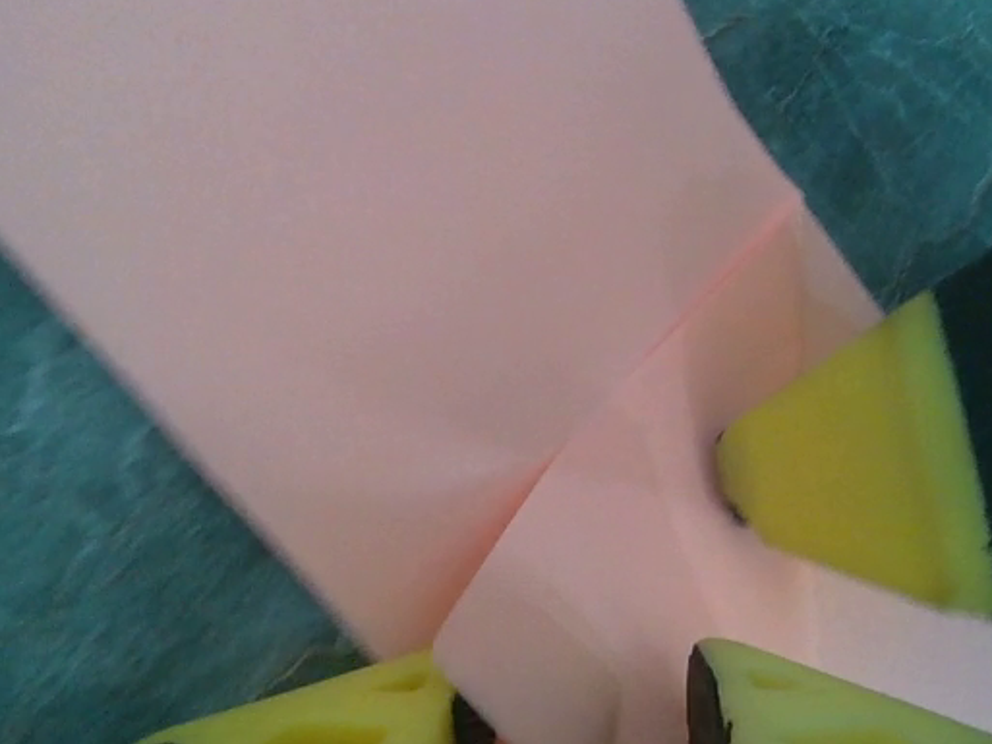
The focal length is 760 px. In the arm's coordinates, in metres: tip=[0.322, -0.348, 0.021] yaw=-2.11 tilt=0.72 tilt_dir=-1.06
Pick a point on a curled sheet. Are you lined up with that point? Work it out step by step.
Curled sheet: at (420, 221)
Spot straight below the gripper: (564, 679)
Gap right in the image ≈ -0.019 m
Gap up in the image ≈ 0.060 m
Image right, in the arm's axes = (cos(yaw), sin(yaw)) = (cos(-2.11), sin(-2.11)) = (-0.513, -0.858)
Image up, in the arm's axes = (-sin(yaw), cos(yaw)) = (0.858, -0.513)
Move = gap right * image right + gap up * image up = -0.019 * (-0.513, -0.858) + 0.060 * (0.858, -0.513) = (0.061, -0.014) m
Target = tip + move = (0.322, -0.348) + (0.061, -0.014) = (0.383, -0.362) m
Distance to move = sqrt(0.061^2 + (-0.014)^2) = 0.063 m
Lined up (within 0.02 m)? 0.063 >= 0.02, so no
